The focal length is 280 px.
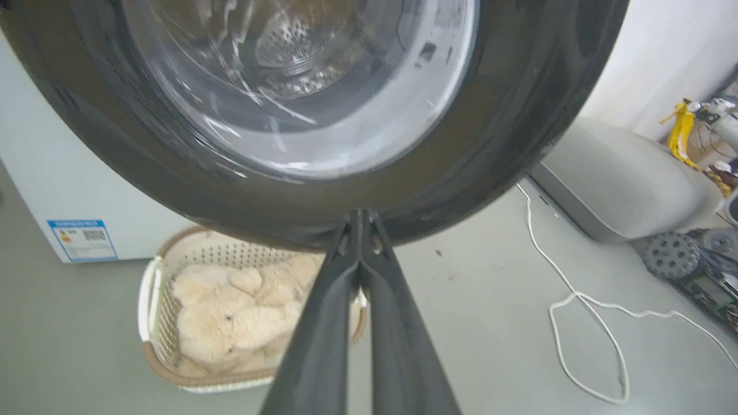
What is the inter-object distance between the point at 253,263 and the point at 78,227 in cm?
26.9

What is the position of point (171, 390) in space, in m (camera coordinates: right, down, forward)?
(-0.305, 0.296, 0.423)

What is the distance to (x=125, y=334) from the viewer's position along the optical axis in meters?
0.452

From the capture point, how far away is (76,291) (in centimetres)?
46.8

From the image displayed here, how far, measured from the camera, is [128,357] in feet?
1.423

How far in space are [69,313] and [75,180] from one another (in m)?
0.254

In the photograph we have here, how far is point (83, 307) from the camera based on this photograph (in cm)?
45.6

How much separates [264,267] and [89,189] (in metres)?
0.281

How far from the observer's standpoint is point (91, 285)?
48.3 cm

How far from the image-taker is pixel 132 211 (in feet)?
1.379

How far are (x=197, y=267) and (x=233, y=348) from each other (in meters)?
0.152

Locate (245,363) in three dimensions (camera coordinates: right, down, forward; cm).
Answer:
(-16.8, 22.6, 38.5)

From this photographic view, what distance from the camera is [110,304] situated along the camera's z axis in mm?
475

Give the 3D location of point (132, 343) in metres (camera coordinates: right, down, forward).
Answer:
(-0.388, 0.236, 0.448)

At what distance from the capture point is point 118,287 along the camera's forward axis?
49.8 centimetres

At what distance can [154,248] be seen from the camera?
48.6 cm

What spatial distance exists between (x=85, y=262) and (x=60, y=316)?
0.341 feet

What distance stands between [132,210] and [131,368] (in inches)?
9.86
